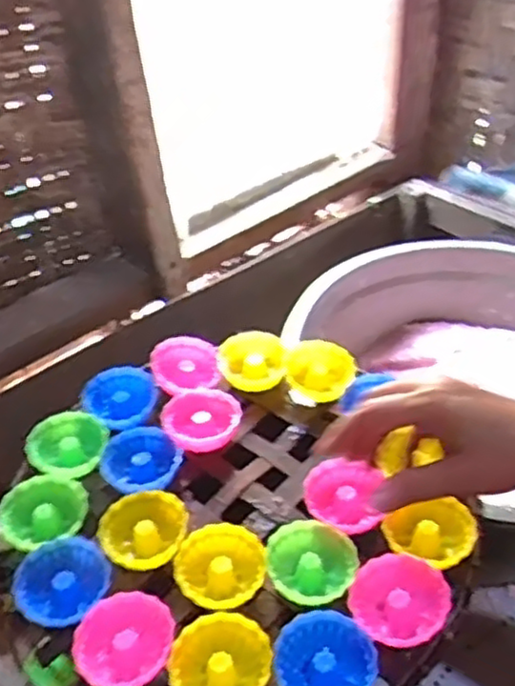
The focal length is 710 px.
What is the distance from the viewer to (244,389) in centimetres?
63.7

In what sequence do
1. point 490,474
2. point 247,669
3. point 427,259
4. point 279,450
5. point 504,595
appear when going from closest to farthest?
point 490,474
point 247,669
point 279,450
point 504,595
point 427,259

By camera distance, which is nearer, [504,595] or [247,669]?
[247,669]

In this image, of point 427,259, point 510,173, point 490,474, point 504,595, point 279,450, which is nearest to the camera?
point 490,474

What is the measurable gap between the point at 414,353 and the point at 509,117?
40.5cm

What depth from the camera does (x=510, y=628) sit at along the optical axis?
67.9cm

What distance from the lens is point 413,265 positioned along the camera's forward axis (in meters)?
0.89

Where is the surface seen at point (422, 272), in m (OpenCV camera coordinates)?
(0.207, -0.089, 0.895)

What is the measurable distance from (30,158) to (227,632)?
0.58 meters

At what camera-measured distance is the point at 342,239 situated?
93.7cm

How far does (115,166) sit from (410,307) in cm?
40.7

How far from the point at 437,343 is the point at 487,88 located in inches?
15.42

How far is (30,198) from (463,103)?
0.64m

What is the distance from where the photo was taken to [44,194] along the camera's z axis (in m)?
0.84

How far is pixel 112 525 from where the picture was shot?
0.52m

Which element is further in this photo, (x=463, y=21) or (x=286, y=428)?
(x=463, y=21)

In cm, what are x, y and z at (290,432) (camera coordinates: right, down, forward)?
(2.8, 7.7, 61.2)

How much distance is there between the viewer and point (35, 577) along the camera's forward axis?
48.5 cm

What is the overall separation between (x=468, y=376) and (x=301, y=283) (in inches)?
9.69

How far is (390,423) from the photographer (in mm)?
410

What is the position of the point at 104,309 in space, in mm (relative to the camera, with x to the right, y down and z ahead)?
(-203, -45, 938)

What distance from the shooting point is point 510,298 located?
2.883 ft

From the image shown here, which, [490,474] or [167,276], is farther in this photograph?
[167,276]
